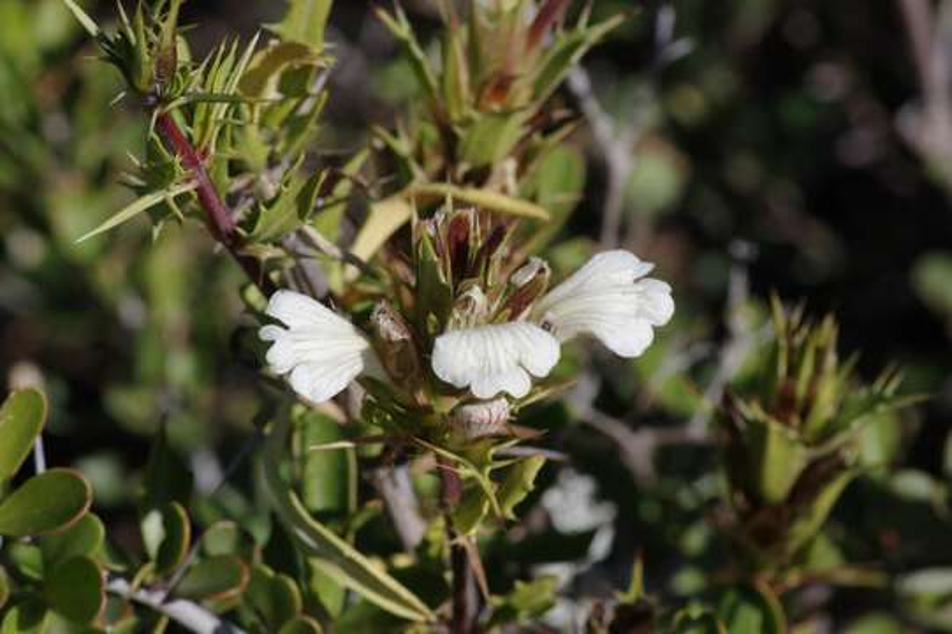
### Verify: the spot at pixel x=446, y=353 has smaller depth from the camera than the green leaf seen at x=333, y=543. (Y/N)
Y.

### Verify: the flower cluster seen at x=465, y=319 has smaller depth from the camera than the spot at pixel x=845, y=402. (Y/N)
Y.

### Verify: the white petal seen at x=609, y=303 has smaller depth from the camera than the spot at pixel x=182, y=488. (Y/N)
Y.

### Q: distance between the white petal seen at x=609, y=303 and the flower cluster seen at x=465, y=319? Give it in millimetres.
27mm.

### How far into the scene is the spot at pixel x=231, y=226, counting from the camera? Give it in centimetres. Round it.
36cm.

